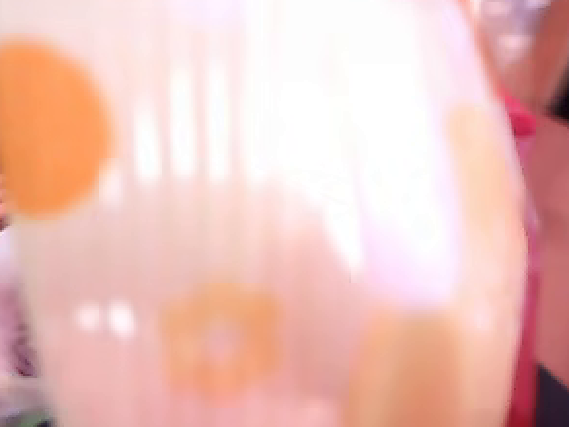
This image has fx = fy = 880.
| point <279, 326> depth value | 6.6 centimeters. |
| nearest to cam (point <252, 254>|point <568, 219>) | Point <252, 254>. |
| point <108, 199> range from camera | 6.5 centimeters. |
